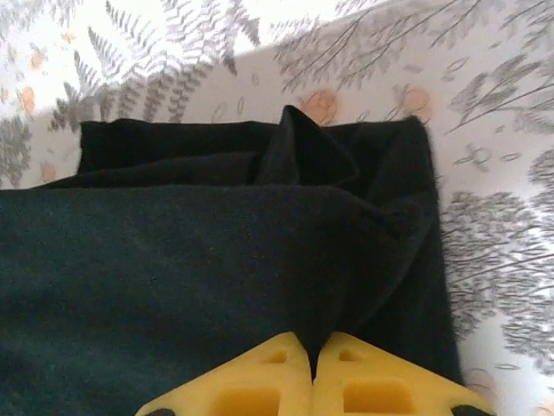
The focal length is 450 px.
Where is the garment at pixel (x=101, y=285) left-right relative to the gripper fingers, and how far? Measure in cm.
My estimate is 8 cm to the left.
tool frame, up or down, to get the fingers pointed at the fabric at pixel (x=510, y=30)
Go up.
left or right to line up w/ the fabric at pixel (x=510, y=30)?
right
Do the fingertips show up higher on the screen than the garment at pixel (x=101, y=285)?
No.
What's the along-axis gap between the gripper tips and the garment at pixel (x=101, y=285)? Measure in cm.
Approximately 7 cm.
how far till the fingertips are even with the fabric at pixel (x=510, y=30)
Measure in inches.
About 5 in, forward only.
